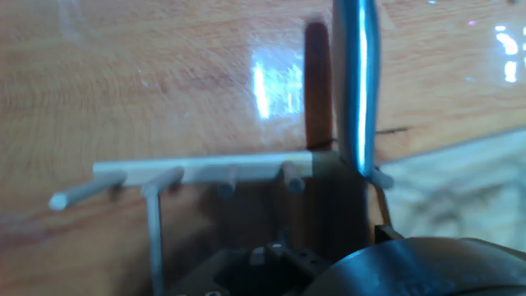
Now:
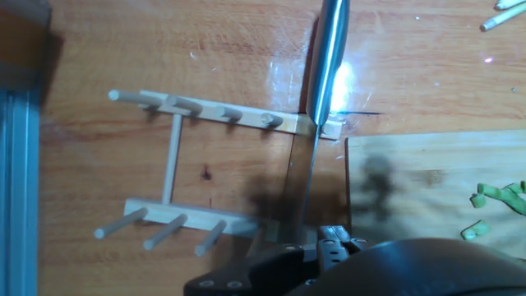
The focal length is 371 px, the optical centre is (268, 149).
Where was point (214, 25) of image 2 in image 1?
[174, 58]
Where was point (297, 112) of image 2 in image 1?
[306, 147]
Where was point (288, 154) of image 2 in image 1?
[305, 202]
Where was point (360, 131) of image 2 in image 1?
[388, 154]
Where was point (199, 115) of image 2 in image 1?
[181, 180]
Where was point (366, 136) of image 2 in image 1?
[399, 160]
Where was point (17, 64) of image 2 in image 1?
out of view
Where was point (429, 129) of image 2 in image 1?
[470, 135]
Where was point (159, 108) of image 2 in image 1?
[123, 184]
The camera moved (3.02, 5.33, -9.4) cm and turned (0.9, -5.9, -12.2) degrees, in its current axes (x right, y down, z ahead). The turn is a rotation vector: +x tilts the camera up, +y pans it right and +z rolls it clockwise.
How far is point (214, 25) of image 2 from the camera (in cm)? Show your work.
Same point in image 1: (174, 58)
Lens distortion: small
With the camera's turn undone = (174, 58) rotated by (-0.9, 5.9, 12.2) degrees = (234, 52)
Parallax in y = 52 − 25 = 27 px
Pixels from centre = 52 − 149 = -97 px
Depth = (focal length × move down − pixels from centre × move ahead) / parallax = (371 × 5.33 − (-97) × (-9.4)) / 27 = (1977.43 − 911.8) / 27 = 1065.63 / 27 = 39.5 cm
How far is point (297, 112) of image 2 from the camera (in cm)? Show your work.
Same point in image 1: (306, 147)
Lens distortion: small
With the camera's turn undone = (306, 147) rotated by (-0.9, 5.9, 12.2) degrees = (344, 165)
Parallax in y = 165 − 112 = 53 px
Pixels from centre = 165 − 149 = 16 px
Depth = (focal length × move down − pixels from centre × move ahead) / parallax = (371 × 5.33 − 16 × (-9.4)) / 53 = (1977.43 − (-150.4)) / 53 = 2127.83 / 53 = 40.1 cm
